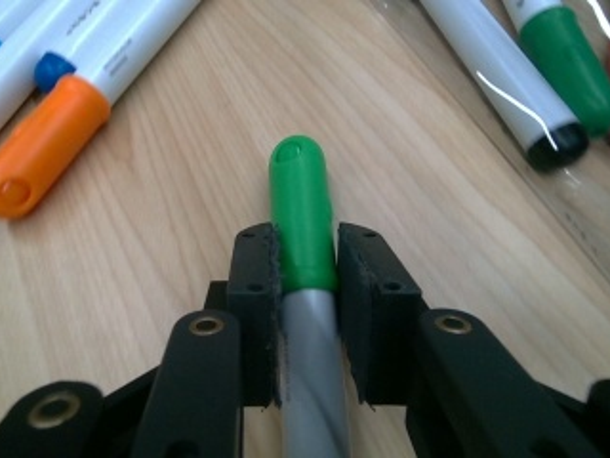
What distance is the green-capped marker at x=302, y=201 from the camera at? -> Approximately 3.8 in
Camera distance of point x=405, y=71? -> Approximately 5.9 in
Tell me the distance from the viewpoint to point x=227, y=84. -> Approximately 5.7 in
What's the distance between point x=405, y=71 and the green-capped marker at x=302, y=201? -> Approximately 3.2 in
In this picture, how far from the camera is point x=426, y=247? -> Approximately 4.8 in
Would you say point x=182, y=187 lies more than 9 in from where the camera is? -> No
Tell me the distance from the viewpoint to point x=492, y=77. -> Approximately 5.5 in
Length of the straight line joining point x=227, y=84 and point x=492, y=77? -> Approximately 3.5 in
